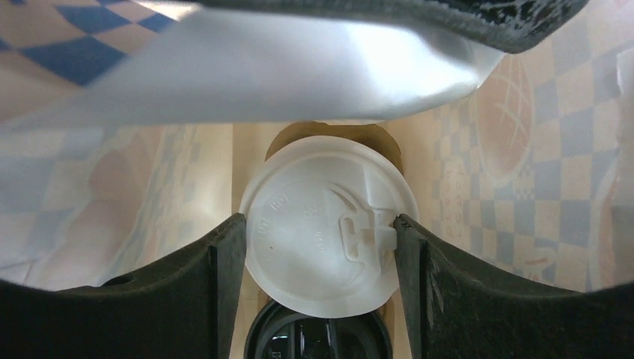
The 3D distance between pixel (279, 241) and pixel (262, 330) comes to 2.0 inches.
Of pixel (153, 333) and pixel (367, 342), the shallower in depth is pixel (153, 333).
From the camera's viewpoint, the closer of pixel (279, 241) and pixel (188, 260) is pixel (188, 260).
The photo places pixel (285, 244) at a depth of 6.0 inches.
